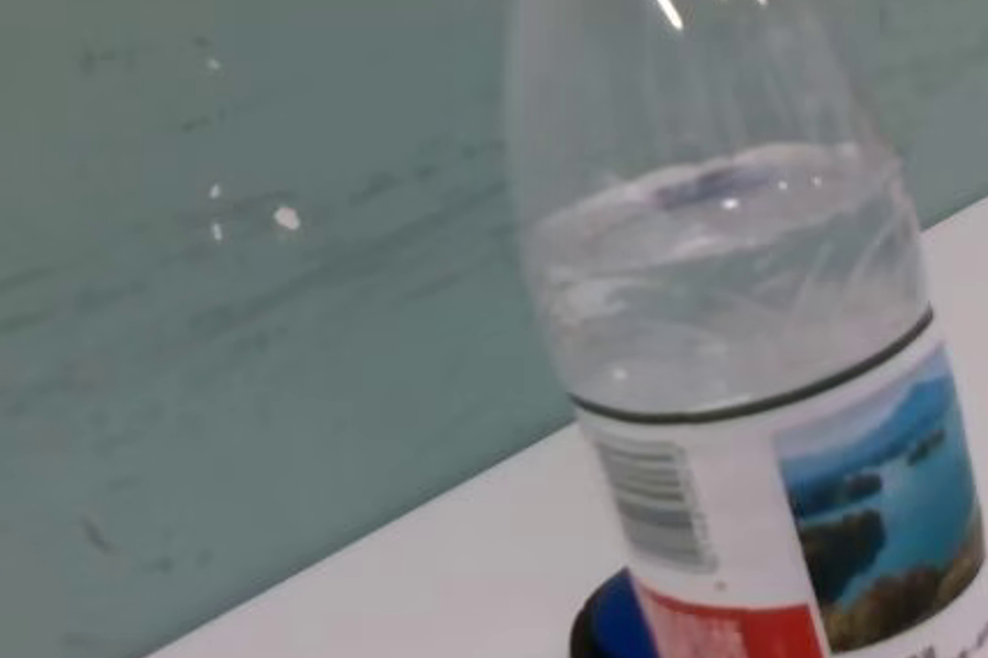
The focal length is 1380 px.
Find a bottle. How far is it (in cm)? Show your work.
Position in the image: (721, 229)
Edge pixels: (550, 348), (919, 262)
Apparent size = sqrt((919 - 550)^2 + (348 - 262)^2) = 379 px
Actual size: about 6.0 cm
Distance = focal length * actual size / apparent size = 1380 * 6.0 / 379 = 21.8 cm
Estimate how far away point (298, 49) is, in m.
0.483
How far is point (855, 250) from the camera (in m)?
0.211
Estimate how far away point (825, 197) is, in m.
0.210
